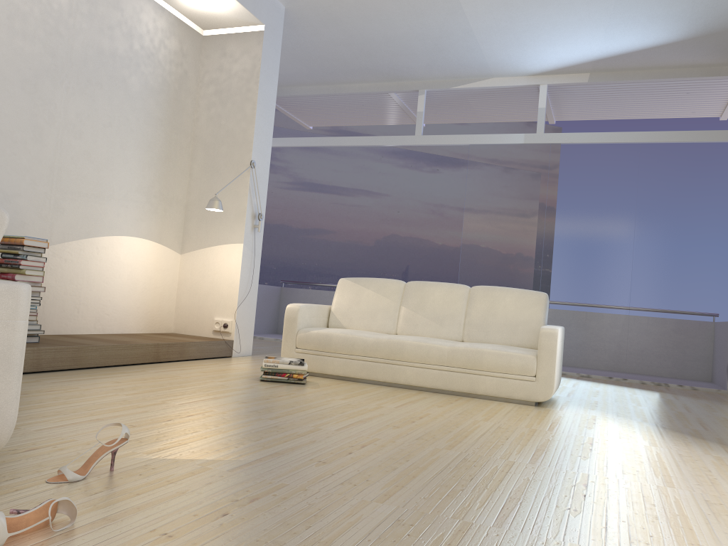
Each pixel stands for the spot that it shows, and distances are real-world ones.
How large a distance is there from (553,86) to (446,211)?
6087mm

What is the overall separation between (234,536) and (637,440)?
2609 mm

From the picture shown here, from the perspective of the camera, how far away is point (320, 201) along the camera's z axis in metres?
12.9

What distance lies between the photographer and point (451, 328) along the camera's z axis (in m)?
5.23

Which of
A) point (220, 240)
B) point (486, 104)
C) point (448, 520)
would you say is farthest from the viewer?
point (486, 104)

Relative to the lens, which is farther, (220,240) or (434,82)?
(434,82)

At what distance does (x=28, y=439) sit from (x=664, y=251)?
263 inches

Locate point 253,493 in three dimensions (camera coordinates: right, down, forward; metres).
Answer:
(-0.34, 0.67, 1.93)

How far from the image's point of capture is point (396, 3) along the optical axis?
6209 mm

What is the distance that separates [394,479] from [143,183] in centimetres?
437

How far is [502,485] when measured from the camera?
228cm

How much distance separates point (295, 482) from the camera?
2.09 m

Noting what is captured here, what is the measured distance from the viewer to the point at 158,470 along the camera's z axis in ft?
6.84

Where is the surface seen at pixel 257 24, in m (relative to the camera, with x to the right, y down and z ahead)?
(-1.04, -2.42, 6.15)

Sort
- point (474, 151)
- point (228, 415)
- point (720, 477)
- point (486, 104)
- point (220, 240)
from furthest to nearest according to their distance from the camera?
point (486, 104) → point (474, 151) → point (220, 240) → point (228, 415) → point (720, 477)

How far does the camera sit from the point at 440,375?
4668 millimetres

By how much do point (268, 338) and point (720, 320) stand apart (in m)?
5.55

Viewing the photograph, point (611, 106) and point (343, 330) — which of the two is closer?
point (343, 330)

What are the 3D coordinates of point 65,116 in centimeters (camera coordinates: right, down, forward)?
(-231, -121, 487)

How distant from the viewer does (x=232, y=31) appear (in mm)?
6271

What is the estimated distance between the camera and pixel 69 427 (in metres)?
2.58

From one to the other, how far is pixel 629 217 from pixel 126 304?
5.49m

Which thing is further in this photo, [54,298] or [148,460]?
[54,298]
